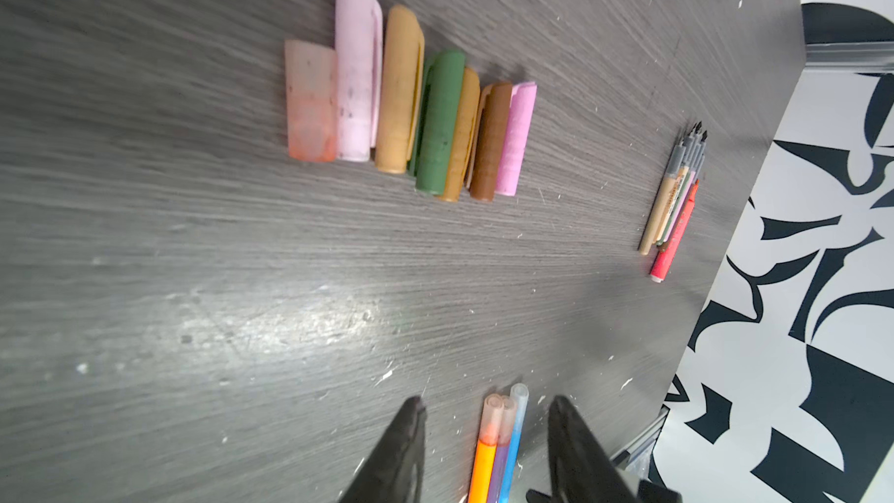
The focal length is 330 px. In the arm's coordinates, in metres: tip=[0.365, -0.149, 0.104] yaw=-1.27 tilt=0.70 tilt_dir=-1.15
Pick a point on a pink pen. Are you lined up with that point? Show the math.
Pink pen: at (359, 17)
Where the gripper would land if it went straight down: (358, 284)
Gap right in the picture ≈ 0.009 m
Gap up in the picture ≈ 0.103 m
Picture right, in the arm's axes = (cos(yaw), sin(yaw)) = (cos(-1.27), sin(-1.27)) = (0.296, -0.955)
Picture up, in the arm's axes = (-sin(yaw), cos(yaw)) = (0.955, 0.296)
Move = gap right × picture right + gap up × picture up = 0.009 × (0.296, -0.955) + 0.103 × (0.955, 0.296) = (0.101, 0.022) m
New position = tip + move = (0.365, -0.149) + (0.101, 0.022) = (0.466, -0.127) m
Length of the move = √(0.101² + 0.022²) = 0.103 m
Lined up (within 0.02 m)? 0.103 ≥ 0.02, so no
